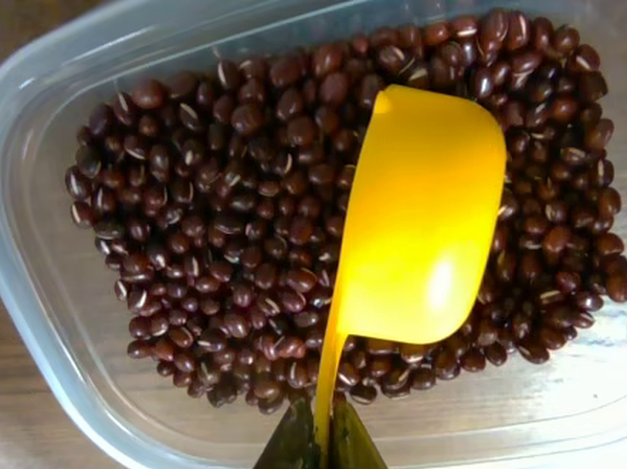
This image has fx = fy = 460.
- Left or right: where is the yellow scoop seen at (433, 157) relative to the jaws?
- Should be right.
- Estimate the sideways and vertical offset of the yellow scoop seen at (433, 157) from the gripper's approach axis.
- Move the gripper 2.2 cm to the right and 5.0 cm up.
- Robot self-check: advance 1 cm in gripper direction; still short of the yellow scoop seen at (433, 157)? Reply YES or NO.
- YES
